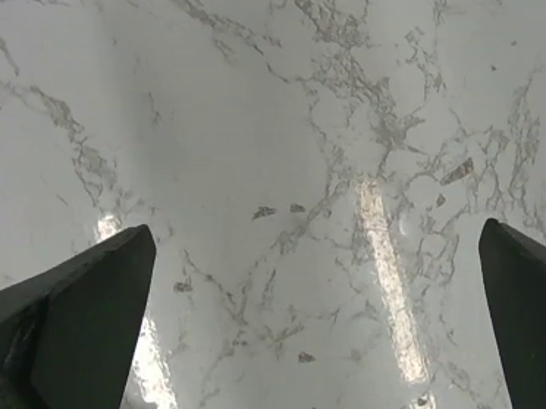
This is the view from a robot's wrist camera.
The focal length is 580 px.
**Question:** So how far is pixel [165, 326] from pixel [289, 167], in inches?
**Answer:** 4.5 inches.

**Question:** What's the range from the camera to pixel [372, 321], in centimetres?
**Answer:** 35.8 centimetres.

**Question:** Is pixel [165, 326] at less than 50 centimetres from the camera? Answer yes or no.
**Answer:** Yes.

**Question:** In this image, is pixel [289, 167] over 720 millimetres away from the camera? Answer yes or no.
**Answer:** No.

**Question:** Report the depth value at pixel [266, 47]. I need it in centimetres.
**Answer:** 33.3 centimetres.

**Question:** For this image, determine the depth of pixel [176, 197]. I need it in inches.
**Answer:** 13.1 inches.

